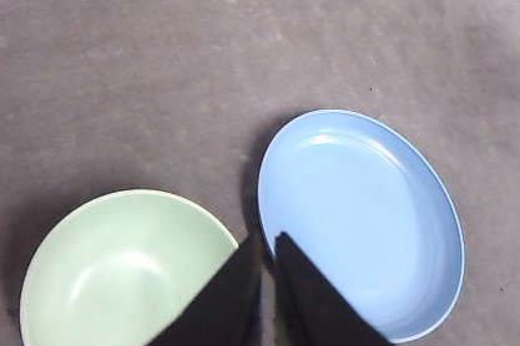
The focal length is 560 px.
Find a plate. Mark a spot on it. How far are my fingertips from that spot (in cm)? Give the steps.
Where the fingertips would meet: pixel (273, 251), depth ≈ 12.3 cm
Plate: pixel (347, 186), depth ≈ 50.4 cm
Forward = object depth − fingertip depth = 50.4 − 12.3 = 38.1 cm
Right of the fingertips ≈ 6.9 cm
Down from the fingertips ≈ 3.4 cm
Total distance = √(forward² + right² + down²) = √(38.1² + 6.9² + 3.4²) = 38.9 cm
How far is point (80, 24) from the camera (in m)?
0.473
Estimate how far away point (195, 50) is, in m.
0.514
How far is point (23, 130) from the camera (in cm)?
40.6
